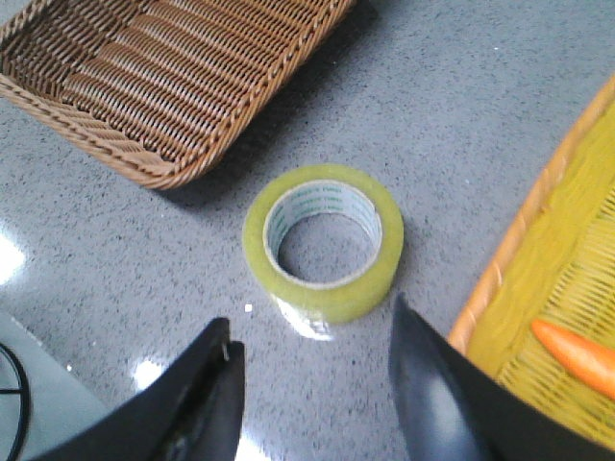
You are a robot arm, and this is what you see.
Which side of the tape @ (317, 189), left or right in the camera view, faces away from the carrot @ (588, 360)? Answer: left
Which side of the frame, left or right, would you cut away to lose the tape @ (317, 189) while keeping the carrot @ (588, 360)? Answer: left
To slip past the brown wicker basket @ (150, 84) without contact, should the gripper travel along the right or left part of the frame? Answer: right
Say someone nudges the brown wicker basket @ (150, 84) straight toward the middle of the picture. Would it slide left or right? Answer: right
